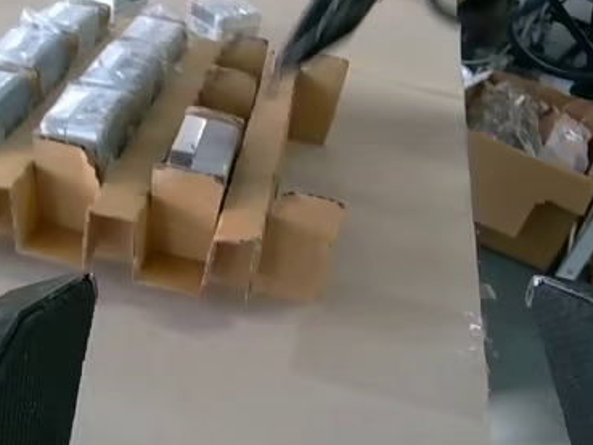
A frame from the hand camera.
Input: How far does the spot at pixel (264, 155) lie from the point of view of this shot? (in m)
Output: Roughly 0.256 metres.
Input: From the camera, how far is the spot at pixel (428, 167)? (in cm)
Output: Roughly 35.3 centimetres.
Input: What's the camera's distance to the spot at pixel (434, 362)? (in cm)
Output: Roughly 23.5 centimetres.
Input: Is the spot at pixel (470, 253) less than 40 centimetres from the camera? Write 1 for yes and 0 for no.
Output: 1
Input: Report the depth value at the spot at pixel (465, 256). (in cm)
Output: Roughly 29.5 centimetres.
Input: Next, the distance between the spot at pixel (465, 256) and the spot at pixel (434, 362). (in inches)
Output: Roughly 2.9 inches.
